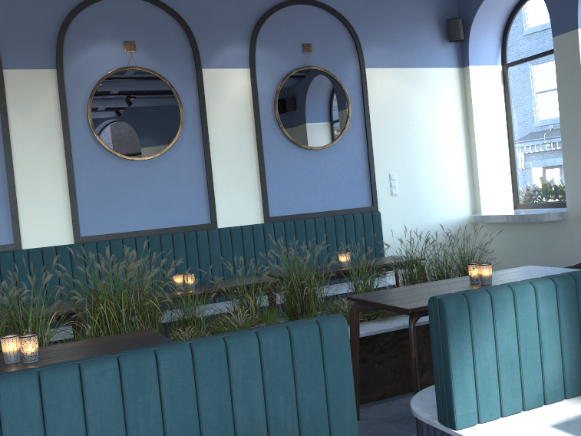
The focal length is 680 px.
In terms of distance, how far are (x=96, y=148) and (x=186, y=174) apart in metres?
0.83

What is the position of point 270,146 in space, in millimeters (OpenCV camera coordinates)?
(-197, -715, 6800)

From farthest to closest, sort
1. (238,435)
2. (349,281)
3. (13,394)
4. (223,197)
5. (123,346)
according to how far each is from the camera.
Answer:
(349,281) → (223,197) → (123,346) → (238,435) → (13,394)

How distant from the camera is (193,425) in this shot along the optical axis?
6.97ft

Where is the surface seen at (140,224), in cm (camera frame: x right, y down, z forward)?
(-137, 6, 631)

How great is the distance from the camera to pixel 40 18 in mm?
5997

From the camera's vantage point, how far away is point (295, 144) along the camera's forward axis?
22.6ft

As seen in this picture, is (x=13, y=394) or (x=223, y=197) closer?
(x=13, y=394)

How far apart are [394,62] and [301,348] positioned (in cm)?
564

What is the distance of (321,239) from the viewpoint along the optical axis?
22.7ft

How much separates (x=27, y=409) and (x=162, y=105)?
473 cm

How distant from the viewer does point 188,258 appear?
6.39 metres

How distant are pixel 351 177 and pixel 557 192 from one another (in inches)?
88.7

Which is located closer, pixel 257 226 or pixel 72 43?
pixel 72 43

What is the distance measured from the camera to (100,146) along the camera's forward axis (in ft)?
20.3

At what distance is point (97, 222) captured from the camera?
6.16 meters

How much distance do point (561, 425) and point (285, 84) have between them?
196 inches

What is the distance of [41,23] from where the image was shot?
5999 mm

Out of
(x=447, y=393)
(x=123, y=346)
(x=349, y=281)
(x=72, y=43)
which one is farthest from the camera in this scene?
(x=349, y=281)

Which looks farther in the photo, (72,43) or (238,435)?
(72,43)

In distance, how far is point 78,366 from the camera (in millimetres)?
2045

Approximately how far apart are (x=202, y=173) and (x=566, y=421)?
4608 mm

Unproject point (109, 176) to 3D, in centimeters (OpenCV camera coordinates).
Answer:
(-162, -38, 620)
